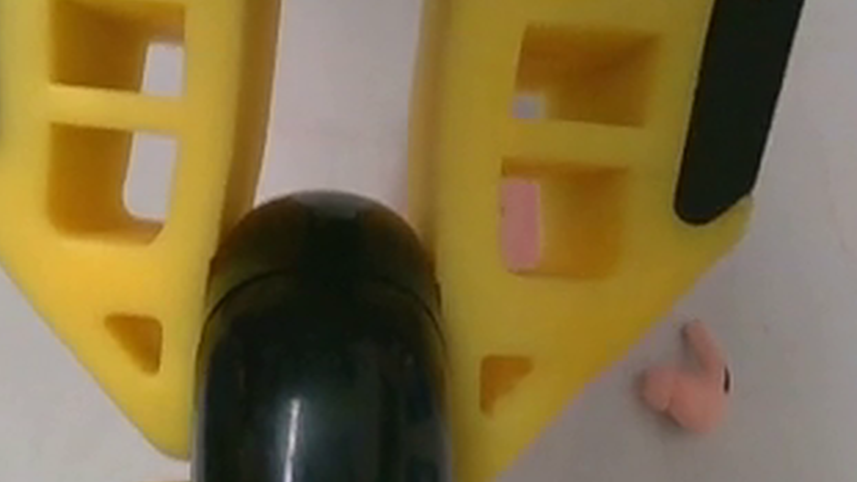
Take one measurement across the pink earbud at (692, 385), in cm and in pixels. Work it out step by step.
True span ≈ 2.2 cm
Edges: (667, 414), (720, 354)
Apparent span = sqrt((720 - 667)^2 + (414 - 354)^2) = 80 px
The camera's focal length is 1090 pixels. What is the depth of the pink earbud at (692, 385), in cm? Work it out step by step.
Depth = focal length * true span / apparent span = 1090 * 2.2 / 80 = 30.0 cm
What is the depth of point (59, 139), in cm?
8.9
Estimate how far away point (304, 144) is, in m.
0.302
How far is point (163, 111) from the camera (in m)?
0.087
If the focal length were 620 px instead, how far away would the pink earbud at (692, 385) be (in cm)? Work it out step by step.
Depth = focal length * true span / apparent span = 620 * 2.2 / 80 = 17.1 cm
